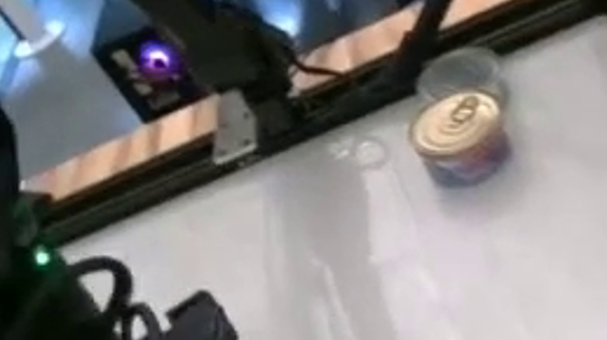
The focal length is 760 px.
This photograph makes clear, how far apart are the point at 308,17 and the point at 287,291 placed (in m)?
2.122

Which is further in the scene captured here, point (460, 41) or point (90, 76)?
point (90, 76)

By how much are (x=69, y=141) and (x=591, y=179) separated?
2585mm

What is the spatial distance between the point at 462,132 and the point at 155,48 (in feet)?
6.001

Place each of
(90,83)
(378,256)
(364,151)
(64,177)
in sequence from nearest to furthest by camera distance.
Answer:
(378,256) < (364,151) < (64,177) < (90,83)

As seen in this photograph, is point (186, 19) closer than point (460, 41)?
Yes

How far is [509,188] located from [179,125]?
1.583 feet

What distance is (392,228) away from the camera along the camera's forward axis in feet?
2.231

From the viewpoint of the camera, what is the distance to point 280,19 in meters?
2.803

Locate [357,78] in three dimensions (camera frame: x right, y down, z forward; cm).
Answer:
(6.2, -10.0, 85.0)

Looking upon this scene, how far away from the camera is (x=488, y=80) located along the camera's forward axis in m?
0.731

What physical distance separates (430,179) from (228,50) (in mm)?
233

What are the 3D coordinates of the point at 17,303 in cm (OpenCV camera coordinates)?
(-15.2, 7.2, 41.8)

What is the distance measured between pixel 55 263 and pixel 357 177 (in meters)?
0.371

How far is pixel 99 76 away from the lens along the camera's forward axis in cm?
326.1

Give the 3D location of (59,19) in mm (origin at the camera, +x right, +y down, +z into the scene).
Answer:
(-1203, -740, 3971)

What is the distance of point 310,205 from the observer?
75.6 cm

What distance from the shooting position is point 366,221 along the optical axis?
0.701 metres

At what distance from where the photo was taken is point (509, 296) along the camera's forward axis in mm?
565

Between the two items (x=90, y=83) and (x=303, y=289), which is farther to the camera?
(x=90, y=83)

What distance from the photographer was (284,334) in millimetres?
643

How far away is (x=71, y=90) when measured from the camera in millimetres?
3280

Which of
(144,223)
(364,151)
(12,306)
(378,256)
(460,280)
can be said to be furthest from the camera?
(144,223)
